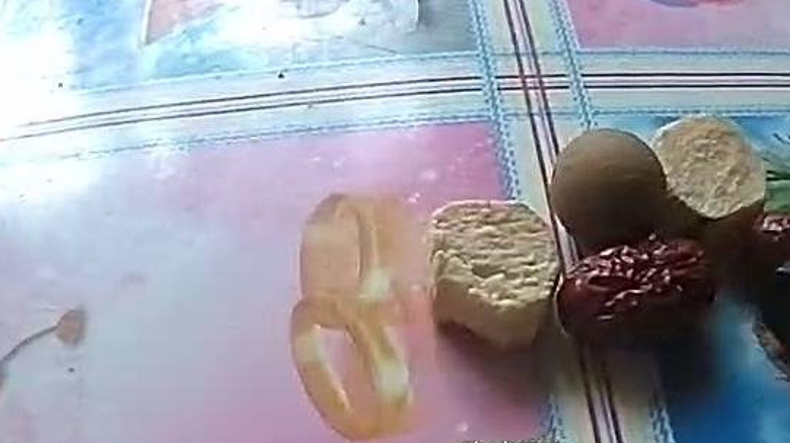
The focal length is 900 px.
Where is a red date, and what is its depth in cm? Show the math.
Location: (626, 295)
Edges: (636, 242), (636, 341)
Size in pixels = 341 - 242 = 99 px
True size ~ 1.8 cm
Distance from the camera = focal length * true size / size in pixels = 900 * 1.8 / 99 = 16.4 cm
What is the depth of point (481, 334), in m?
0.16
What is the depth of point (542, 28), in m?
0.21
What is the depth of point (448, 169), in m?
0.18
